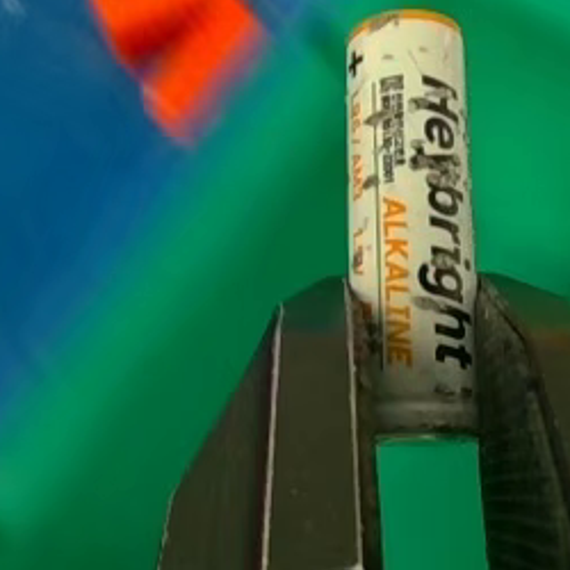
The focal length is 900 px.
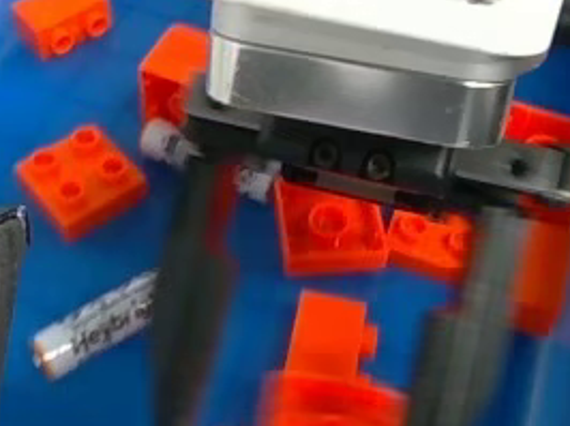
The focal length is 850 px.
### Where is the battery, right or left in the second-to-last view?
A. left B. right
B

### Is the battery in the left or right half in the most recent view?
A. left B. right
A

